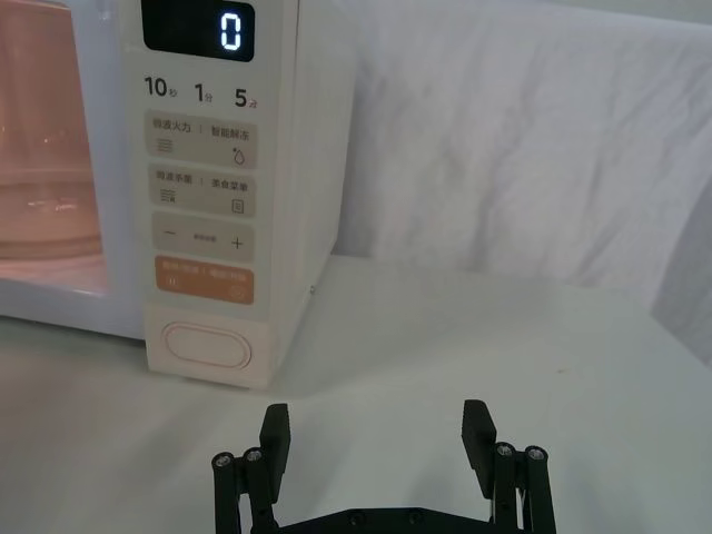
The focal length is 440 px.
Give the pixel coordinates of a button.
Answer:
(208, 346)
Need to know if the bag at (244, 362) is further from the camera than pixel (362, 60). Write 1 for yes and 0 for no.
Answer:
I can't tell, because I don't see any bag.
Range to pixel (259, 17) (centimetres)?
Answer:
~19.3 cm.
